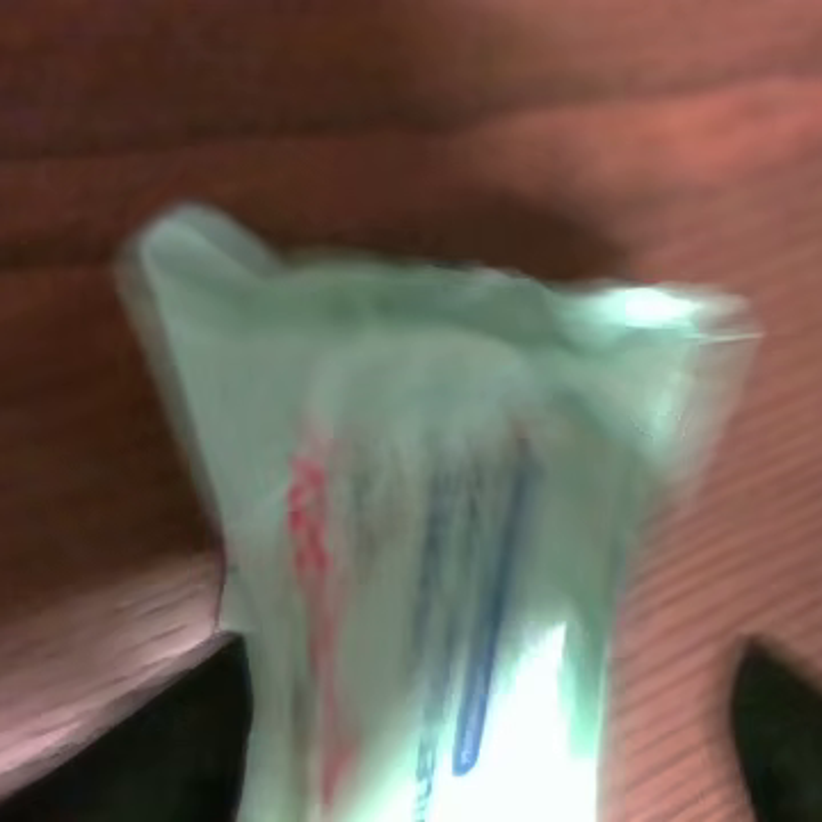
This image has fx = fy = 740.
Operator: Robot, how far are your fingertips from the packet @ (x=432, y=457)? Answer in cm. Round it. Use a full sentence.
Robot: The Euclidean distance from the gripper fingertips to the packet @ (x=432, y=457) is 3 centimetres.
